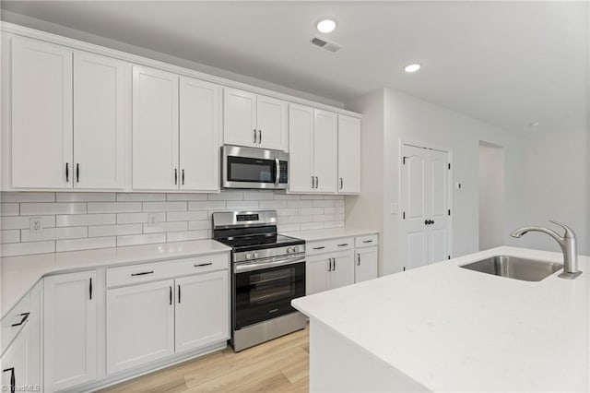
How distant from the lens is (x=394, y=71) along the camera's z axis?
2.97 meters

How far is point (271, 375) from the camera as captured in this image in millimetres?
2086

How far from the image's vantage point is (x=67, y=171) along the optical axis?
76.7 inches

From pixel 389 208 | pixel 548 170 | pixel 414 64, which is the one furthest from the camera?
pixel 548 170

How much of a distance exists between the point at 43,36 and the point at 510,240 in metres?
7.69

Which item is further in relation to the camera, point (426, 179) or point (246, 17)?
point (426, 179)

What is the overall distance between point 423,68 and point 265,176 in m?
2.06

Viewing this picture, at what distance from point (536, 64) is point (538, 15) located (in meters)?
1.05

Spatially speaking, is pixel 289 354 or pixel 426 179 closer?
pixel 289 354

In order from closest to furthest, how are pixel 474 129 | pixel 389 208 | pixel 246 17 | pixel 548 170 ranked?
pixel 246 17 → pixel 389 208 → pixel 474 129 → pixel 548 170

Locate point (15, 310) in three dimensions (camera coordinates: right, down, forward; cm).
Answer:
(-130, 53, 125)

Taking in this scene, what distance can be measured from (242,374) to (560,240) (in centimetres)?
233

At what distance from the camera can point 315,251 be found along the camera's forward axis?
2900 mm

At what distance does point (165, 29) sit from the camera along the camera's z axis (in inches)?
87.3

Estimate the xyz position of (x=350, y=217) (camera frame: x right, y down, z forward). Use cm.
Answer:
(80, 30, 386)

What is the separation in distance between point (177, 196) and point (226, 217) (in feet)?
1.70

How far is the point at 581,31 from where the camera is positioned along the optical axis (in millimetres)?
2258

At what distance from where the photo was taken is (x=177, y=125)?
2379 millimetres

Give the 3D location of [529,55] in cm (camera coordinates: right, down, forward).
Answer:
(229, -137, 263)

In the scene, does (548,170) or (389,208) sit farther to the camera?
(548,170)

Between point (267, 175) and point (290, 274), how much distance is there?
3.40ft

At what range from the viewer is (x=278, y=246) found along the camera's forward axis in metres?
2.59

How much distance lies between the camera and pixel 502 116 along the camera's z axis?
464 centimetres
